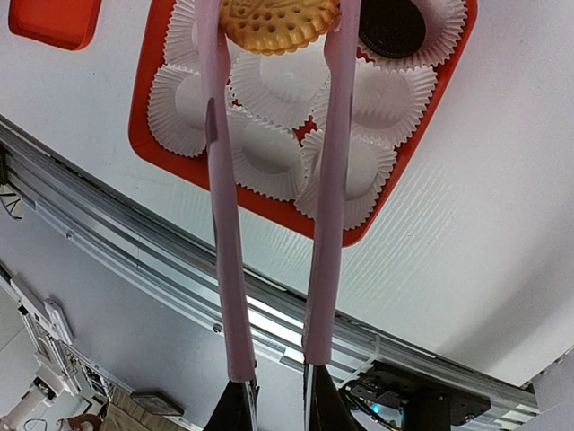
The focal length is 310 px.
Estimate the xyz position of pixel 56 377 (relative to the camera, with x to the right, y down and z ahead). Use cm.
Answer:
(-71.4, 51.5, 71.0)

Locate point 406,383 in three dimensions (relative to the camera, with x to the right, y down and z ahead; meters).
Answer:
(0.150, 0.200, 0.310)

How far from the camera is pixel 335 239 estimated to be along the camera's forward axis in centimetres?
8.2

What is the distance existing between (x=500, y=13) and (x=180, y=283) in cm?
39.0

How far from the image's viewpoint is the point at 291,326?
31.5 cm

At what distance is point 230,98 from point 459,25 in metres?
0.155

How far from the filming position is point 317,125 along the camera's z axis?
0.197 meters

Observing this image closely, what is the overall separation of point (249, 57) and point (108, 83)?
0.538ft

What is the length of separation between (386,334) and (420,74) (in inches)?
10.07

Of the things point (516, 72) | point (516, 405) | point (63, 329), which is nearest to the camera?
point (516, 72)

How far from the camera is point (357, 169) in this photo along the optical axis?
0.220m

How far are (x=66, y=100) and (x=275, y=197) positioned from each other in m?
0.274

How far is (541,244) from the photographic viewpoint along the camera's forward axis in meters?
0.205

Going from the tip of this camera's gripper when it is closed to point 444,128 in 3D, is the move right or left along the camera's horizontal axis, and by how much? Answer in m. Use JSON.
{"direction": "right", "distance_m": 0.118}

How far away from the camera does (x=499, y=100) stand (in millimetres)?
171

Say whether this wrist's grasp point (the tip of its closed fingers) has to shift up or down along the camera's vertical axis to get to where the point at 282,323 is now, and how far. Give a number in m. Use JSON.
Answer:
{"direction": "down", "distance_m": 0.063}

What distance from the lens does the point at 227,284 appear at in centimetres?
7.9

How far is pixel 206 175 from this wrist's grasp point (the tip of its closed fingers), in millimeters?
158

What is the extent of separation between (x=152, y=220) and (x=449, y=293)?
1.037ft

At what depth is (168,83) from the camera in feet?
0.694

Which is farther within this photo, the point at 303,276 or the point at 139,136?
the point at 303,276

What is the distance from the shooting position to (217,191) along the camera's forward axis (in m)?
0.081

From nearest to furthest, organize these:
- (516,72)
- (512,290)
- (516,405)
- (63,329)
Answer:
(516,72) < (512,290) < (516,405) < (63,329)

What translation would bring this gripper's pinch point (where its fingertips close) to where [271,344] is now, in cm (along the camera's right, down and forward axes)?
(-1.0, 9.6, 24.3)

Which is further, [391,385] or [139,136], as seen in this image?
[391,385]

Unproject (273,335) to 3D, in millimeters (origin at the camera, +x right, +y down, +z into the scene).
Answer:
(-8, 134, 329)

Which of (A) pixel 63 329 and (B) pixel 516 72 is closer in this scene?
(B) pixel 516 72
